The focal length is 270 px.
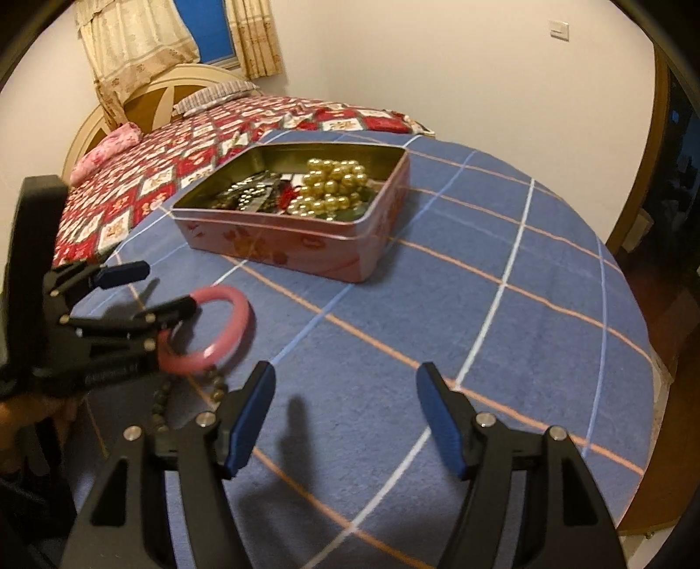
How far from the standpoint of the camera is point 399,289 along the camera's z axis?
0.176m

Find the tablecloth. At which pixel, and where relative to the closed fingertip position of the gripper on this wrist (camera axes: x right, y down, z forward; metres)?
[503,328], offset (0.100, -0.018, 0.016)

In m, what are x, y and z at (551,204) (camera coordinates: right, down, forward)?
(0.234, -0.105, 0.217)

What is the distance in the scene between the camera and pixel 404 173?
0.712 feet

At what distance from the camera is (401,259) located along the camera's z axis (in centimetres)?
19.3

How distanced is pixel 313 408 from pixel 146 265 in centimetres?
20.1

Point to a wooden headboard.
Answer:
[145, 101]

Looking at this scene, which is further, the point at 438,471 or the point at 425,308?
the point at 425,308

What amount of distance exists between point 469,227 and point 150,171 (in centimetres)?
63.6

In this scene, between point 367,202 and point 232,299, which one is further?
point 367,202

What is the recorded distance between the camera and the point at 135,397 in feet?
0.443

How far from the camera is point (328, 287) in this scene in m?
0.183

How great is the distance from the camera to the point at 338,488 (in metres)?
0.102

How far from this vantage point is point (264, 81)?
64.30 inches

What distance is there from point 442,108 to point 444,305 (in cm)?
149.5

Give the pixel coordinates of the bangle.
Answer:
(223, 339)

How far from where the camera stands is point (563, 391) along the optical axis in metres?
0.108

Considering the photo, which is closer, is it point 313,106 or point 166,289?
point 166,289

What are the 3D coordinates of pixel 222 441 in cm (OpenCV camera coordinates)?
(-3.5, 4.2, 6.5)

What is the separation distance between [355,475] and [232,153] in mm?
497
